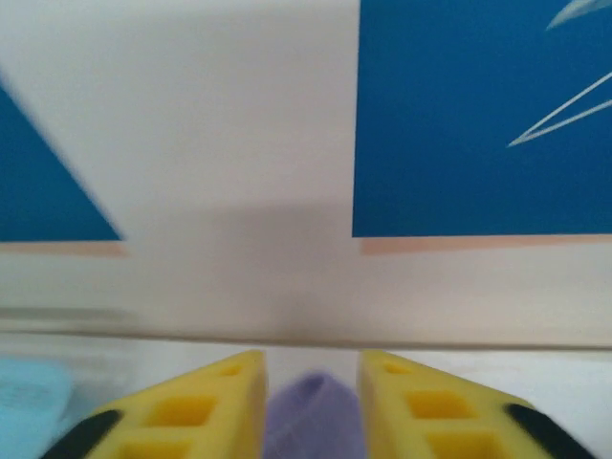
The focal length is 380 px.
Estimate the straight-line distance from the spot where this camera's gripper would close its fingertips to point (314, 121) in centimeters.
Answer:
8.5

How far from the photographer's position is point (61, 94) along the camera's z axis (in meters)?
0.131

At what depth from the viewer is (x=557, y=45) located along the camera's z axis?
111 millimetres

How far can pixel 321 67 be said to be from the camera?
119 millimetres

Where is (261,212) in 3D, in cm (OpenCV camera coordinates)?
(-2.1, -0.8, 17.7)

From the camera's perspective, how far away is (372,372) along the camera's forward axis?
77 mm

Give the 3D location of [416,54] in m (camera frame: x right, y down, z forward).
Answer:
(0.034, -0.053, 0.115)

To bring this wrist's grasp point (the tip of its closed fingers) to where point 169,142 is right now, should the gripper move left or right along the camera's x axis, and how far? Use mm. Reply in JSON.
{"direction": "left", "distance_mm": 55}

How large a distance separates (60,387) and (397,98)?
8.58 inches

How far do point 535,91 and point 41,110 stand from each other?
6.82 inches

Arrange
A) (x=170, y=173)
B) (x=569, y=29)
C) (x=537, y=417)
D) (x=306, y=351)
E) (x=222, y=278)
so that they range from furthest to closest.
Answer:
1. (x=306, y=351)
2. (x=222, y=278)
3. (x=170, y=173)
4. (x=569, y=29)
5. (x=537, y=417)

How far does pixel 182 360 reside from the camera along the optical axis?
0.285 meters

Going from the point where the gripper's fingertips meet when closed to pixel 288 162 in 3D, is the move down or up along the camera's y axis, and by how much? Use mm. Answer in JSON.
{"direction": "up", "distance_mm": 62}

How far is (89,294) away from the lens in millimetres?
251

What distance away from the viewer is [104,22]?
111mm

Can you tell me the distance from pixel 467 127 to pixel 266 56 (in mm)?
75

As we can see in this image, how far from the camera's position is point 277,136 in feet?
0.465

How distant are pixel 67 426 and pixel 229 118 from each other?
0.185m

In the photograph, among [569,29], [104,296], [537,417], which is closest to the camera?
[537,417]

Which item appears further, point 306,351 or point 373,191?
point 306,351

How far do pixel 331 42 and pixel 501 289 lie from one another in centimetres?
17.9

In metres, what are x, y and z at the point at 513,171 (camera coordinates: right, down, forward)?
(0.083, -0.023, 0.150)

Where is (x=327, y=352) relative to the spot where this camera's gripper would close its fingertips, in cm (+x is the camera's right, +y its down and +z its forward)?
(1.4, 5.8, 18.8)

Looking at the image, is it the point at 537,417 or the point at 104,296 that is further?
the point at 104,296

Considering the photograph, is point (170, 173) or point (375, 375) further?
point (170, 173)

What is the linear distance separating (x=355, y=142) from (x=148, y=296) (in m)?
0.181

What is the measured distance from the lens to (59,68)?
0.123 m
